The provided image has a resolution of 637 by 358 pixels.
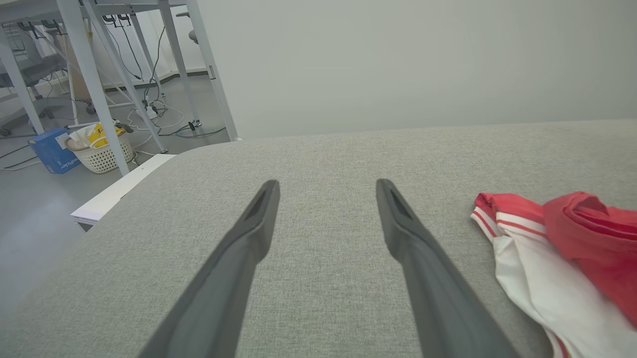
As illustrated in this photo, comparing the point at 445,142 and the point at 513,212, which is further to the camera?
the point at 445,142

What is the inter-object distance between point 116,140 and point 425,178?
1.174m

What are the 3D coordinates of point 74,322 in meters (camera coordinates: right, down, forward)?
(-0.217, 0.136, 0.199)

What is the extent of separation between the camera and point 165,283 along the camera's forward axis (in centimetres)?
22.3

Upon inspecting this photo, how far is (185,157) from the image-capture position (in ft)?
1.488

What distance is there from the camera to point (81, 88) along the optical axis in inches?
82.48

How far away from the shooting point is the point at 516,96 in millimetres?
588

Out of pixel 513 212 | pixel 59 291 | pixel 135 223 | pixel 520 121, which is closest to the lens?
pixel 513 212

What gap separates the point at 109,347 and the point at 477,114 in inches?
31.01

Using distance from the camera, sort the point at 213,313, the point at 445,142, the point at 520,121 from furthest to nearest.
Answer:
the point at 520,121 → the point at 445,142 → the point at 213,313

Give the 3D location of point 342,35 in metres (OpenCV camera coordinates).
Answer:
(0.054, -0.313, 0.558)

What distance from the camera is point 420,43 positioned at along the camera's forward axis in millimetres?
549

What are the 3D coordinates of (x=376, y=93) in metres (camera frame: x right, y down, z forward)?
(0.150, -0.199, 0.627)

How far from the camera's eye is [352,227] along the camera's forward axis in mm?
248

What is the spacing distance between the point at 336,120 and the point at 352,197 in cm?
43.6

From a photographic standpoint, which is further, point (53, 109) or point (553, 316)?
point (53, 109)

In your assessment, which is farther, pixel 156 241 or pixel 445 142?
pixel 445 142

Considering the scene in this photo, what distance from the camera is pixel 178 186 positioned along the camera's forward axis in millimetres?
360

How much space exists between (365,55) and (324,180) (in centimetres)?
40.0

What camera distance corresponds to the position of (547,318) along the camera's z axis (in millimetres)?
161

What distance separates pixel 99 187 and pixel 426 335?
153.9 cm

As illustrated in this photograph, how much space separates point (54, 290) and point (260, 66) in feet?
1.866

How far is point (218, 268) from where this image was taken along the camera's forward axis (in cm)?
6.4
